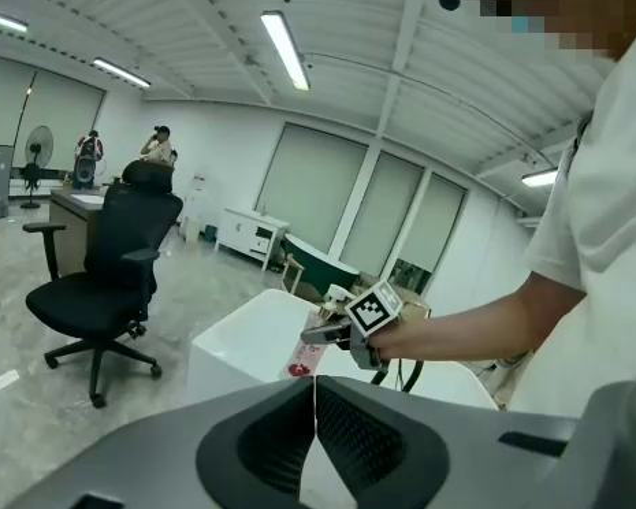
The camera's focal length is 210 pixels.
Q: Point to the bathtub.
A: x=235, y=335
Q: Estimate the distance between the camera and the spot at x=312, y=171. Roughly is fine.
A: The camera is 343 centimeters from the spot at x=312, y=171.
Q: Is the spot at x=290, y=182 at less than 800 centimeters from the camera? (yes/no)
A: yes
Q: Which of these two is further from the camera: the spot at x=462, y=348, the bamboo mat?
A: There isn't a bamboo mat in this view.
